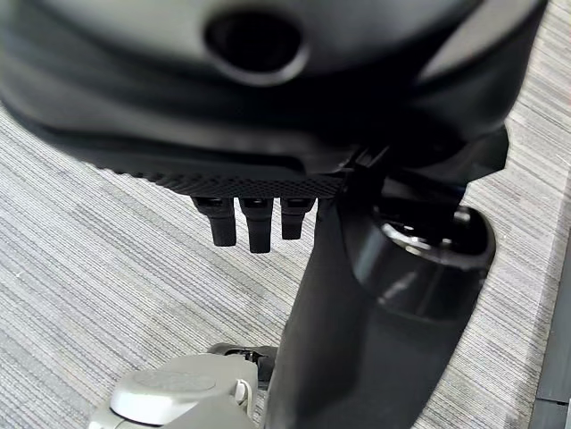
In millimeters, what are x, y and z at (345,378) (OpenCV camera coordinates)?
(12, 38, 67)

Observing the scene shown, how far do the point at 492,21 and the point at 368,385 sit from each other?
0.075 meters

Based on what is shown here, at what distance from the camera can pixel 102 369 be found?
0.452m

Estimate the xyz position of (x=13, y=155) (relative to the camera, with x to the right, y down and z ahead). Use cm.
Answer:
(-56.7, -13.6, 52.9)

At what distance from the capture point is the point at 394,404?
0.064m

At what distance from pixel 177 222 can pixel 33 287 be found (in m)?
0.258

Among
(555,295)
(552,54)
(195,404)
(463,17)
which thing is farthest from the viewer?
(552,54)

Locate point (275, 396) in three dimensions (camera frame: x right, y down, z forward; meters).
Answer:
(-0.009, 0.062, 0.097)

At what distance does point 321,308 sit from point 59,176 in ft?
2.237

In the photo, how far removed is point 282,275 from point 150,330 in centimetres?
25.5

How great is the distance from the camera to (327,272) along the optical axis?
0.063 m

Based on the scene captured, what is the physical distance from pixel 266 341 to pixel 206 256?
0.659 feet

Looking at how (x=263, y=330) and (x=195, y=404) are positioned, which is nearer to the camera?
(x=195, y=404)

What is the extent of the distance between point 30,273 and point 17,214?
0.121 m

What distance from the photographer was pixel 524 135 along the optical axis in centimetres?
77.8

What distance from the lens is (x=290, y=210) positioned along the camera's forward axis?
132 millimetres

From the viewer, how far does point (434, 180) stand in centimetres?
5.3

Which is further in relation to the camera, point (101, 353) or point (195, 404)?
point (101, 353)

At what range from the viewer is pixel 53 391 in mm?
431

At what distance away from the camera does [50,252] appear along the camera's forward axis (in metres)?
0.488

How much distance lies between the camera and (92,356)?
454mm

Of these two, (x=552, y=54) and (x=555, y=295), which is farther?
(x=552, y=54)

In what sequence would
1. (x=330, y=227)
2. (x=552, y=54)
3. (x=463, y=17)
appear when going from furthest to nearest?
(x=552, y=54) → (x=330, y=227) → (x=463, y=17)
